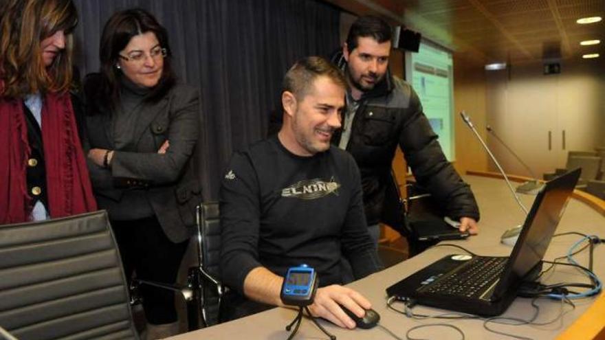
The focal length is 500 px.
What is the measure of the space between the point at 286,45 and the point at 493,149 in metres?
6.90

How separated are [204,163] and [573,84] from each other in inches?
317

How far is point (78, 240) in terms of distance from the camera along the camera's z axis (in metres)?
1.44

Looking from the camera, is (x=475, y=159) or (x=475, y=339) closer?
(x=475, y=339)

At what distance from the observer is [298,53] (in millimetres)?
4066

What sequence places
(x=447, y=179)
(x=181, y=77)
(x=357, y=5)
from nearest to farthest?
1. (x=447, y=179)
2. (x=181, y=77)
3. (x=357, y=5)

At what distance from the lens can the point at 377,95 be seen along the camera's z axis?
7.41ft

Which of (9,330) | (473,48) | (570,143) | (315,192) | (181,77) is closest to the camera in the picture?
(9,330)

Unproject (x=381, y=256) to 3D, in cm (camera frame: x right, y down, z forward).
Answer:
(72, 79, 459)

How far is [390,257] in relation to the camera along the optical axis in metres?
4.57

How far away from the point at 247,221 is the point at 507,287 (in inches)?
29.5

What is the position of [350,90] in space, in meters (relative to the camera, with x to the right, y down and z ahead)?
(0.22, -0.36, 2.26)

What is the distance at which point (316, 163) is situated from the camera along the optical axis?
173 cm

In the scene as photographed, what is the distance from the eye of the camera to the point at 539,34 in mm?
5883

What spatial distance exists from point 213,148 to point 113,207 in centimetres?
144

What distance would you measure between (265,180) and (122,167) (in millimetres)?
566

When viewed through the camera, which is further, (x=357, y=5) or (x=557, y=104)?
(x=557, y=104)

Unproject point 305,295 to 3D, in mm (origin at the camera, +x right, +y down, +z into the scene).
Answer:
(6, 258, 1033)

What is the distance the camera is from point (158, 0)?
2908mm

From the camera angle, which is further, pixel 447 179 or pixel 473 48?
pixel 473 48

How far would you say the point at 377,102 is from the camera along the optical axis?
2.25 metres

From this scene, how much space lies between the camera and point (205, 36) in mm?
3215

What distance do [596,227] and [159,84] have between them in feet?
6.13
